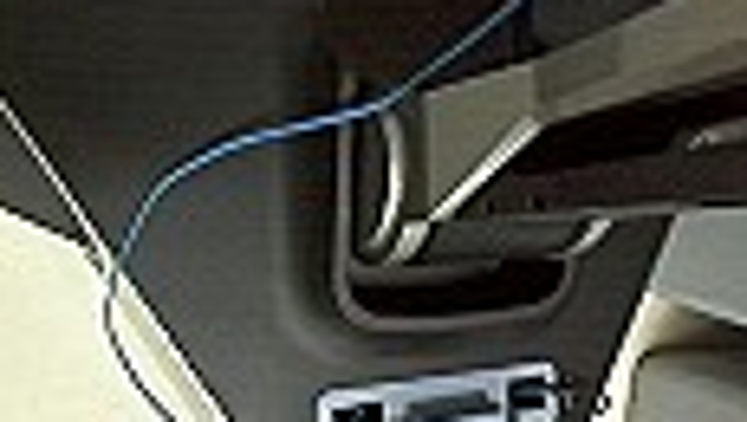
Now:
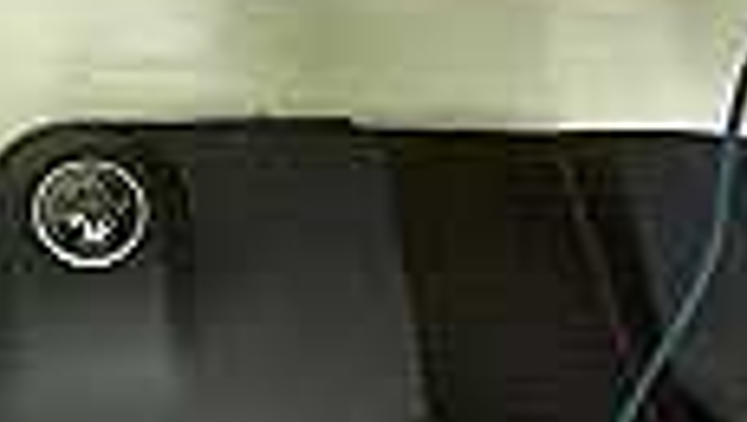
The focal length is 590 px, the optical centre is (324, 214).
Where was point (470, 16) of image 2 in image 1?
out of view
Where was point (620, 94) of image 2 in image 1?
out of view
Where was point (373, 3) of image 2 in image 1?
out of view
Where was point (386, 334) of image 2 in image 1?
out of view
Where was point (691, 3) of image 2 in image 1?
out of view
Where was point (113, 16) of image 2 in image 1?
out of view
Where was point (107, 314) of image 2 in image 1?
out of view
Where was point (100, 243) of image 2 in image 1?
out of view
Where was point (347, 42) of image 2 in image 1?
out of view
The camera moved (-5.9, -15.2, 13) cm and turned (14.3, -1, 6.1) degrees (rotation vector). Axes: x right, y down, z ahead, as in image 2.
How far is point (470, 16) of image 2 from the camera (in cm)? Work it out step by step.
Same point in image 1: out of view, so can't triangulate
Estimated depth ≈ 78.0 cm
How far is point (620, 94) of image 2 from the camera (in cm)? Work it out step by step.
Same point in image 1: out of view, so can't triangulate
Estimated depth ≈ 84.9 cm
